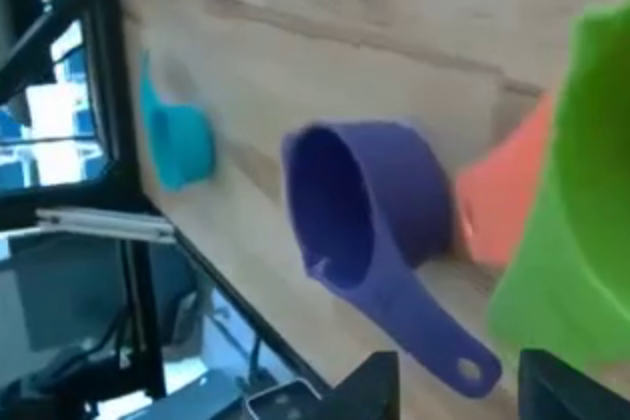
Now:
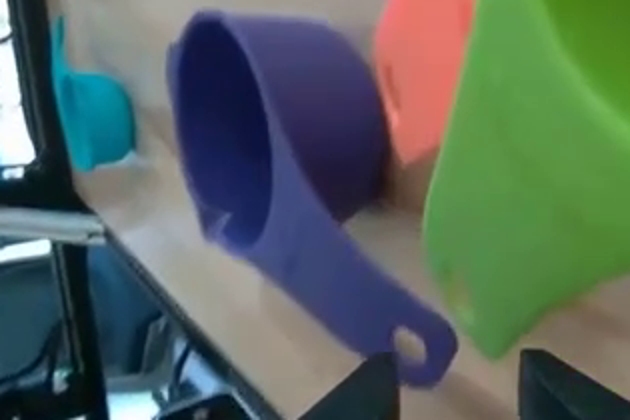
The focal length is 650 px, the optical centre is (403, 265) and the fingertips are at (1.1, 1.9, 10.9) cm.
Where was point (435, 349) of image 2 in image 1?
[486, 374]
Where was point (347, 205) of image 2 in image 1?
[421, 262]
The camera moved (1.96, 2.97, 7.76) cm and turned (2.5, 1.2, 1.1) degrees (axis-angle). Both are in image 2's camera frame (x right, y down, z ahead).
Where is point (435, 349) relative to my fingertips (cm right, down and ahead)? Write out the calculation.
In image 1: (486, 374)
Lens distortion: small
With the camera's turn undone = (486, 374) rotated by (-2.5, -1.2, -1.1) degrees = (475, 402)
Disparity in y = 402 - 349 = 53 px
Pixels from centre = 402 - 265 = 137 px
Depth = (focal length * move down - pixels from centre * move ahead) / disparity = (650 * 2.97 - 137 * 7.76) / 53 = (1930.5 - 1063.12) / 53 = 867.38 / 53 = 16.4 cm
Right of the camera = (x - centre x) * depth / focal length = (435 - 403) * 16.4 / 650 = 0.8 cm
Down from the camera = (y - centre y) * depth / focal length = (349 - 265) * 16.4 / 650 = 2.1 cm
From the fingertips = (right, down, depth) - fingertips = (0.8, 2.1, 16.4) - (1.1, 1.9, 10.9) = (-0.3, 0.2, 5.5) cm
Would closing now pinch that exact spot? no
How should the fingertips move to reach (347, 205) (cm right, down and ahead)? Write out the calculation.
In image 1: (421, 262)
Lens distortion: small
With the camera's turn undone = (421, 262) rotated by (-2.5, -1.2, -1.1) degrees = (408, 290)
Disparity in y = 290 - 205 = 85 px
Pixels from centre = 290 - 265 = 25 px
Depth = (focal length * move down - pixels from centre * move ahead) / disparity = (650 * 2.97 - 25 * 7.76) / 85 = (1930.5 - 194) / 85 = 1736.5 / 85 = 20.4 cm
Right of the camera = (x - centre x) * depth / focal length = (347 - 403) * 20.4 / 650 = -1.8 cm
Down from the camera = (y - centre y) * depth / focal length = (205 - 265) * 20.4 / 650 = -1.9 cm
From the fingertips = (right, down, depth) - fingertips = (-1.8, -1.9, 20.4) - (1.1, 1.9, 10.9) = (-2.9, -3.8, 9.5) cm
Would closing now pinch that exact spot? no
